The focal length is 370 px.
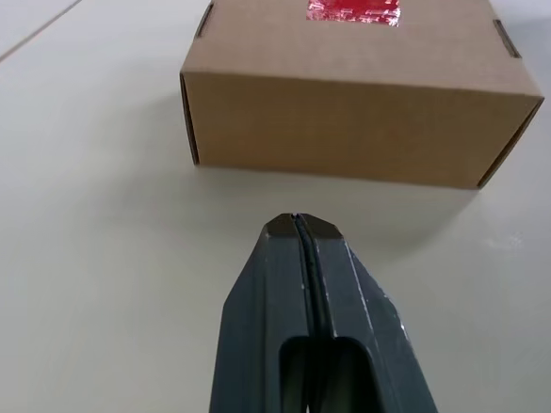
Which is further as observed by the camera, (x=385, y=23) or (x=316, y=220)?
(x=385, y=23)

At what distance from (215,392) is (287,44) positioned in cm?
16.1

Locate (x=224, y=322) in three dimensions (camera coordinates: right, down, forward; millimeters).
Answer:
(-8, 19, 62)

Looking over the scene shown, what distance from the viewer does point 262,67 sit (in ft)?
0.538

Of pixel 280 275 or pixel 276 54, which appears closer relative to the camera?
pixel 280 275

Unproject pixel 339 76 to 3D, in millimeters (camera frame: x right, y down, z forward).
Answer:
(28, -57, 162)

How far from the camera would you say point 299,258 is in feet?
0.226

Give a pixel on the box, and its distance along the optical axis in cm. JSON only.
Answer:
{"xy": [358, 83], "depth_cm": 16.1}

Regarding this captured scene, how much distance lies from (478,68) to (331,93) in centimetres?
6.8

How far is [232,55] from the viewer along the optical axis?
17.1cm

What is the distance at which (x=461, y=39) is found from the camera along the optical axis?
0.182 meters

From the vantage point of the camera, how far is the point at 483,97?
16.1 cm

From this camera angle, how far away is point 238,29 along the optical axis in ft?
0.608

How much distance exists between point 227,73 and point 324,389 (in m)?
0.137

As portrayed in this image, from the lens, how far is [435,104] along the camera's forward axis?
6.54 inches

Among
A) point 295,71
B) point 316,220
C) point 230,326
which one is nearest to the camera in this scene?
point 230,326

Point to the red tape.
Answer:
[355, 2]

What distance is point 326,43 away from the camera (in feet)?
0.579

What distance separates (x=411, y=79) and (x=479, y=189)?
82 mm
